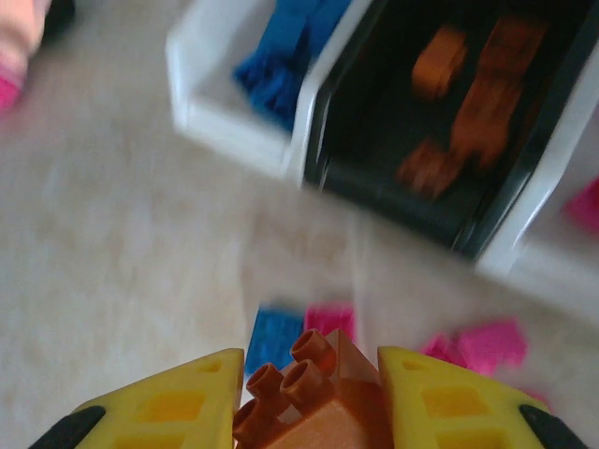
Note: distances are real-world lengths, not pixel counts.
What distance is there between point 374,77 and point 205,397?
23.7 centimetres

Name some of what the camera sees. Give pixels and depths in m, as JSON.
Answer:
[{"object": "orange brick", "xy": [318, 403], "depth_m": 0.072}]

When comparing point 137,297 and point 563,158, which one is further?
point 137,297

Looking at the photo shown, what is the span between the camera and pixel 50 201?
34.4cm

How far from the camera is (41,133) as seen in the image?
370 millimetres

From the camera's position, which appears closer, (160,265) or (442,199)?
(442,199)

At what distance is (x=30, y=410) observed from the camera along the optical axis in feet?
0.956

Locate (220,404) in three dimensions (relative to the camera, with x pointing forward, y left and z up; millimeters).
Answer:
(64, 14, -31)

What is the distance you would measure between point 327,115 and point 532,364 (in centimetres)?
19.3

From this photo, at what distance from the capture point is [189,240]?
297 millimetres

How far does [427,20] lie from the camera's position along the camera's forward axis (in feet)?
0.913

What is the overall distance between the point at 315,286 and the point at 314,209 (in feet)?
0.191

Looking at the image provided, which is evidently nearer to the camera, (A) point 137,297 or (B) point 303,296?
(B) point 303,296

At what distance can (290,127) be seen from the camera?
0.830 feet

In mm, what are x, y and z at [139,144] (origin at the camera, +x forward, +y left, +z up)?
(336, 146, 77)

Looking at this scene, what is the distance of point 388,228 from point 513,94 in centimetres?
12.0

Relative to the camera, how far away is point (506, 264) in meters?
0.201

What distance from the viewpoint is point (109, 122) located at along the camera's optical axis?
13.84 inches
